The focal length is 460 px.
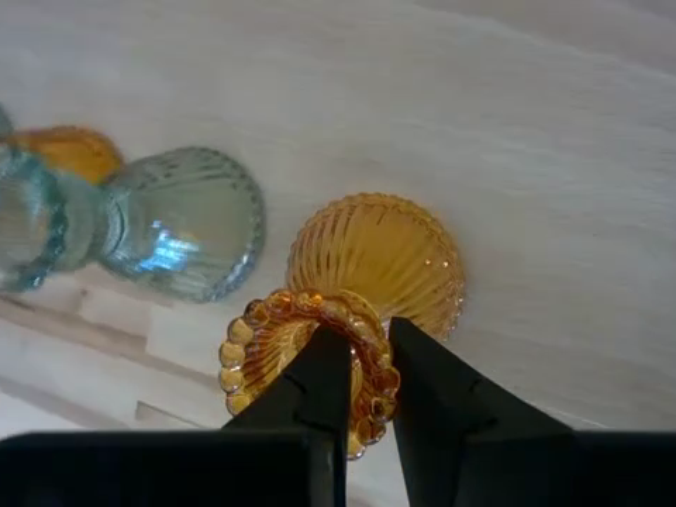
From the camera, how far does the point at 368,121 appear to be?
0.586 ft

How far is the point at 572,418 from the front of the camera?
164mm

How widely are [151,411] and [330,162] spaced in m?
0.310

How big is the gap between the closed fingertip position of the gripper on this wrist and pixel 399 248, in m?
0.052

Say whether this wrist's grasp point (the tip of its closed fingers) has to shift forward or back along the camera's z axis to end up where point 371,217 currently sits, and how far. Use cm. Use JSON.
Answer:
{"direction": "forward", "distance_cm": 5.1}

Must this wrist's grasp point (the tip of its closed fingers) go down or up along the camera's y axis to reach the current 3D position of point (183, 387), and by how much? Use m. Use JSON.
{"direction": "down", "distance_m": 0.092}

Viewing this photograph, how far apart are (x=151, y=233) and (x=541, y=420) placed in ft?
0.468

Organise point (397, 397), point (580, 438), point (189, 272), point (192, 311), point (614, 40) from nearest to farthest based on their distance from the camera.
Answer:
point (580, 438) < point (397, 397) < point (614, 40) < point (189, 272) < point (192, 311)

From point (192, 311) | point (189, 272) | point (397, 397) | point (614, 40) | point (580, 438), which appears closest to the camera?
point (580, 438)

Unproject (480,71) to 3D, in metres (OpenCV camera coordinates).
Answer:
(0.052, -0.066, 0.166)

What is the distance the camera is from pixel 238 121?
7.61 inches

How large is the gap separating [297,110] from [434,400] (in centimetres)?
14.6

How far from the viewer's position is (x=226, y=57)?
193mm

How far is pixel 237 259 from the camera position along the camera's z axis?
192mm

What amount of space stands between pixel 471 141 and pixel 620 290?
0.073 meters

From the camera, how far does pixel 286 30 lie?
18.5cm

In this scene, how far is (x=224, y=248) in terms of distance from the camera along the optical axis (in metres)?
0.192

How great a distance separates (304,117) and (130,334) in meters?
0.292

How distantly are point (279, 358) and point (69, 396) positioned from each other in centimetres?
40.5

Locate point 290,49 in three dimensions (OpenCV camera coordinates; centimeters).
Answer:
(-1.9, -8.3, 18.5)

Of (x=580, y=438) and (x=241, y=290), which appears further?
(x=241, y=290)

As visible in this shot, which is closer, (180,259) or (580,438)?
(580,438)

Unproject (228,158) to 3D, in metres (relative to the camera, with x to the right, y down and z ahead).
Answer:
(-0.047, -0.041, 0.195)

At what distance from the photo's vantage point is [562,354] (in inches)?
6.46

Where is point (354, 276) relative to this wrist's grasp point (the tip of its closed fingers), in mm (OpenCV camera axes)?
(-2, -13, 34)

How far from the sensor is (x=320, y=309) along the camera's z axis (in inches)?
3.73

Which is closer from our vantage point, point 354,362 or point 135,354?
point 354,362
